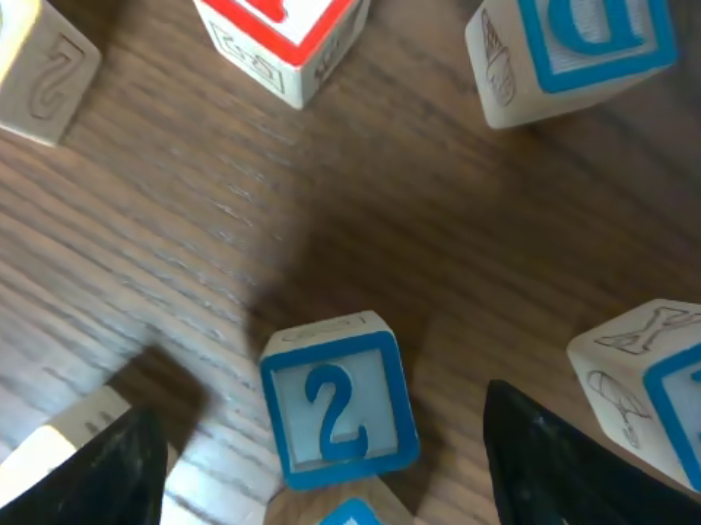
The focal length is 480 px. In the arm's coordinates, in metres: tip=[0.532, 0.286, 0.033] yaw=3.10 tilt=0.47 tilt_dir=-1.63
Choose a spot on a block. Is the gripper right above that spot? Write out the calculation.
Block: pixel (346, 438)
Going straight down, the gripper lands at: (309, 426)
Offset right in the image ≈ 0.008 m
Offset up in the image ≈ -0.003 m
Image right, in the arm's axes = (cos(yaw), sin(yaw)) = (cos(3.10), sin(3.10)) = (-0.999, 0.042)
Image up, in the arm's axes = (-sin(yaw), cos(yaw)) = (-0.042, -0.999)
Move = offset right × image right + offset up × image up = 0.008 × (-0.999, 0.042) + (-0.003) × (-0.042, -0.999) = (-0.008, 0.003) m
Target = tip + move = (0.532, 0.286) + (-0.008, 0.003) = (0.524, 0.289) m
Distance to move = √((-0.008)² + 0.003²) = 0.009 m
Lined up (within 0.02 m)? 0.009 < 0.02, so yes
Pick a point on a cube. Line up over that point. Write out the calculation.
Cube: pixel (560, 51)
Going straight down, the gripper lands at: (309, 426)
Offset right in the image ≈ 0.052 m
Offset up in the image ≈ 0.079 m
Image right, in the arm's axes = (cos(yaw), sin(yaw)) = (cos(3.10), sin(3.10)) = (-0.999, 0.042)
Image up, in the arm's axes = (-sin(yaw), cos(yaw)) = (-0.042, -0.999)
Move = offset right × image right + offset up × image up = 0.052 × (-0.999, 0.042) + 0.079 × (-0.042, -0.999) = (-0.055, -0.077) m
Target = tip + move = (0.532, 0.286) + (-0.055, -0.077) = (0.477, 0.209) m
Distance to move = √((-0.055)² + (-0.077)²) = 0.095 m
Already lined up (within 0.02 m)? 0.095 ≥ 0.02, so no
